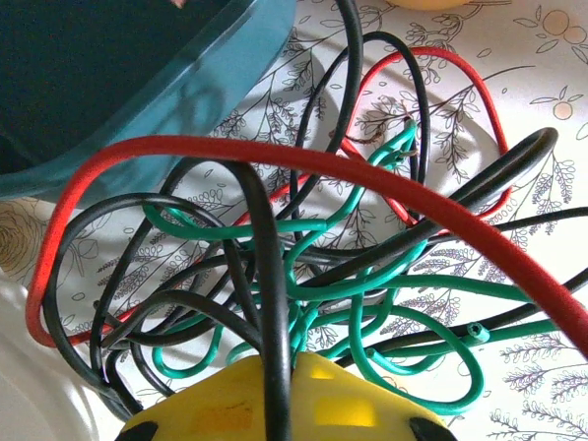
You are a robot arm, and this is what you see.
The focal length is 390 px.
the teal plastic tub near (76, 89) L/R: Left.
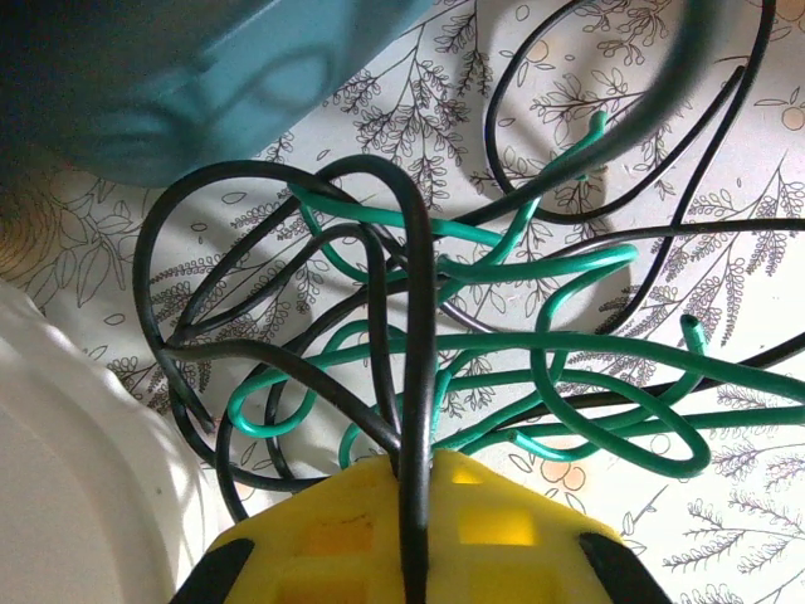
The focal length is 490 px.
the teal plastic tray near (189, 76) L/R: Left.
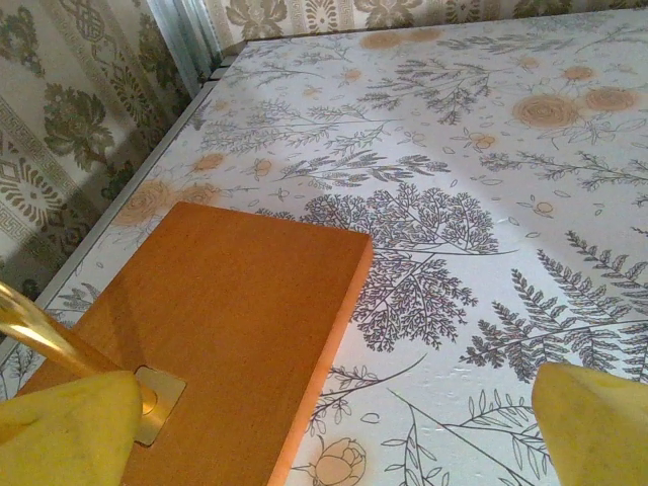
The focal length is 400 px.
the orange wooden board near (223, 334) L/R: Left.
